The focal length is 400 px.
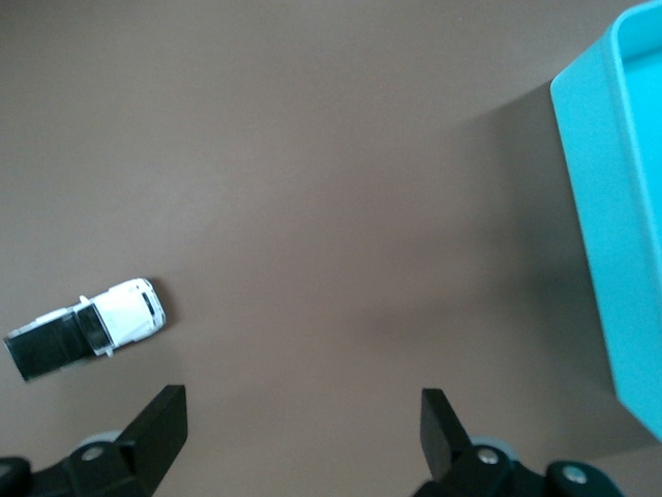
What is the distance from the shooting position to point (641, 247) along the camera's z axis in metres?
0.27

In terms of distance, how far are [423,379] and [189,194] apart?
28.0cm

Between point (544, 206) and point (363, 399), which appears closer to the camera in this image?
point (544, 206)

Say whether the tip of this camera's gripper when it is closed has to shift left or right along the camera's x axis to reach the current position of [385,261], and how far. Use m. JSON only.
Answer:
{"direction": "right", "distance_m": 0.058}

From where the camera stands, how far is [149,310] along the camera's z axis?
1.172ft

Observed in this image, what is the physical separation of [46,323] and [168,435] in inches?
11.28

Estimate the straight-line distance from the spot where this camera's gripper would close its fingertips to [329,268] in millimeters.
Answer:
212

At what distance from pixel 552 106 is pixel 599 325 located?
0.20 metres

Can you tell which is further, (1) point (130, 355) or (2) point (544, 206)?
(1) point (130, 355)

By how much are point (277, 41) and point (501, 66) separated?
0.20 m

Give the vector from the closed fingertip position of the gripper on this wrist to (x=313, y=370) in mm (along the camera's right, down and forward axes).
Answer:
(-8, 55, 219)

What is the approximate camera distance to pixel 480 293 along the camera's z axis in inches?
14.37

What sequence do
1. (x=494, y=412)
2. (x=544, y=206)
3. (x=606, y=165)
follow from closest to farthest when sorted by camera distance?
(x=606, y=165), (x=544, y=206), (x=494, y=412)

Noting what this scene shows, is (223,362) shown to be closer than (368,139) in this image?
No

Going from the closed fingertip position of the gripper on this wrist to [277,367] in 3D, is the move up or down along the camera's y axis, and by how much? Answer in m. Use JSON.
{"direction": "down", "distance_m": 0.053}

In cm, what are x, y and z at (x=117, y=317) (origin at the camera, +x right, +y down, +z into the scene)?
(-19.2, 6.0, 35.4)

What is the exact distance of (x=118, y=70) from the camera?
0.36m

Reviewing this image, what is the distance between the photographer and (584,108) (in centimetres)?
29.1

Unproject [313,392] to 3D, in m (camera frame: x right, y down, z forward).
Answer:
(-0.019, 0.138, 0.386)

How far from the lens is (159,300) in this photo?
0.39 metres

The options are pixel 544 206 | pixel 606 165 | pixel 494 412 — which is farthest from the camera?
pixel 494 412

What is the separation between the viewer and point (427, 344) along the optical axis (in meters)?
0.37

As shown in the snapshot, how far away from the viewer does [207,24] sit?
353 mm

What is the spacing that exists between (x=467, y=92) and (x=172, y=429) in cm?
33.5

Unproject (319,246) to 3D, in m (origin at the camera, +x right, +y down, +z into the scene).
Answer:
(-0.013, -0.003, 0.369)

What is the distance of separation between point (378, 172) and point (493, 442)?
0.910ft

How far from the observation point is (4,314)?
39.8 centimetres
